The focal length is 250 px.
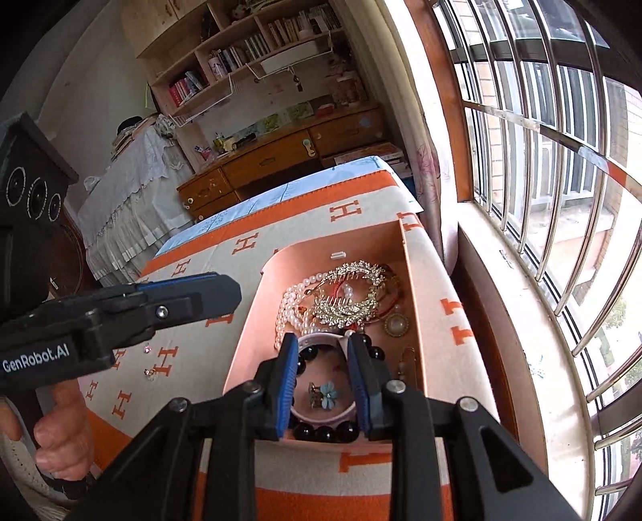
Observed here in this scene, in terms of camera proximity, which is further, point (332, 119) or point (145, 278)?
point (332, 119)

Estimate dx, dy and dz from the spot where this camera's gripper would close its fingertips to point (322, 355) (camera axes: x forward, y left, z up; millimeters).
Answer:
(58, 1, -26)

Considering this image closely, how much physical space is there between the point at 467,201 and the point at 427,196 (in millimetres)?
296

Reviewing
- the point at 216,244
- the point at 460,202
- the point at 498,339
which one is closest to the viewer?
the point at 216,244

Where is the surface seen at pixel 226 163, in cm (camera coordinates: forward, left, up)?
(109.8, 49.3, 57.8)

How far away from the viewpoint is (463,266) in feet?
2.720

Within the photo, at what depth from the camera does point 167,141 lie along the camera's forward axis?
3.846 ft

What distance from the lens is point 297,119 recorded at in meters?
1.370

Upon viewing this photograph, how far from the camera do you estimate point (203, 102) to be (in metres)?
1.162

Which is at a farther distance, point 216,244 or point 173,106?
point 173,106

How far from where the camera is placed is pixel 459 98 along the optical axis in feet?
1.836

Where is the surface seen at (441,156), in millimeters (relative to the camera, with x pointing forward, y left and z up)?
(580, -342, 341)

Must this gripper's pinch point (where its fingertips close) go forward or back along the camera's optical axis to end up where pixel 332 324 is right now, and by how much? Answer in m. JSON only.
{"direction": "forward", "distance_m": 0.064}

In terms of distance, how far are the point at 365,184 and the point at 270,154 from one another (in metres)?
0.853

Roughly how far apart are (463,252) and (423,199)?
0.257 metres

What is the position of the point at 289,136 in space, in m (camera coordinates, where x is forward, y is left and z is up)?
(0.993, 0.150, 0.644)

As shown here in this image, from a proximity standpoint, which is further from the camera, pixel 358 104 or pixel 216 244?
pixel 358 104

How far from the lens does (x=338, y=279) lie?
22.7cm

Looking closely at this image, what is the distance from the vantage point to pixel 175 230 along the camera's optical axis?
1.308 meters

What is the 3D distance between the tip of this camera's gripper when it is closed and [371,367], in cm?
4.4

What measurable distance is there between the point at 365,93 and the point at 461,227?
2.832 feet

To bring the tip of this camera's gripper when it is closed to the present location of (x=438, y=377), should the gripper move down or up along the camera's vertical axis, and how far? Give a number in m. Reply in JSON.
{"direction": "down", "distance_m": 0.033}

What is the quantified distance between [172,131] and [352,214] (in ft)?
4.899

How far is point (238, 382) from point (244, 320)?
4.35 inches

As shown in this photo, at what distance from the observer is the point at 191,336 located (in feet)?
0.903

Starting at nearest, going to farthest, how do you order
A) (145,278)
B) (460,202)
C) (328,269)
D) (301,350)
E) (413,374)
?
(413,374) < (301,350) < (328,269) < (145,278) < (460,202)

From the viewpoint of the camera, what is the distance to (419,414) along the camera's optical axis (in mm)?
61
